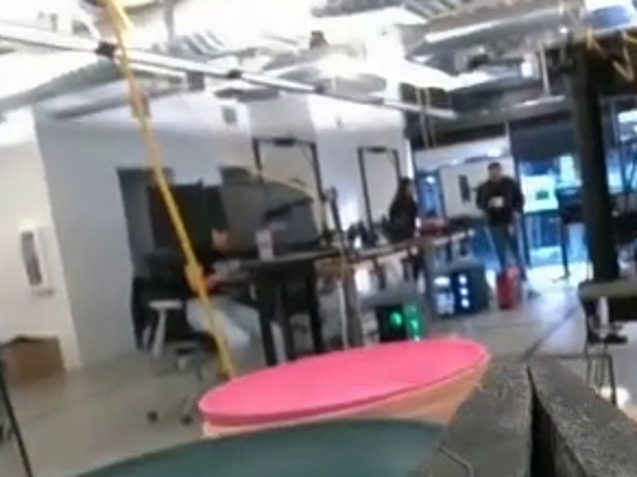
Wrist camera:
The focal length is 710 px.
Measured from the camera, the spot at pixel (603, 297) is 4 feet away.
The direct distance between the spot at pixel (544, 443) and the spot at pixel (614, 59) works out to 4 feet.
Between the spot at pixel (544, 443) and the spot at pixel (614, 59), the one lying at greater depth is the spot at pixel (614, 59).
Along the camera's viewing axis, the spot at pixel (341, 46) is 18 feet out.
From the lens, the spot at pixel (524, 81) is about 18 feet away.
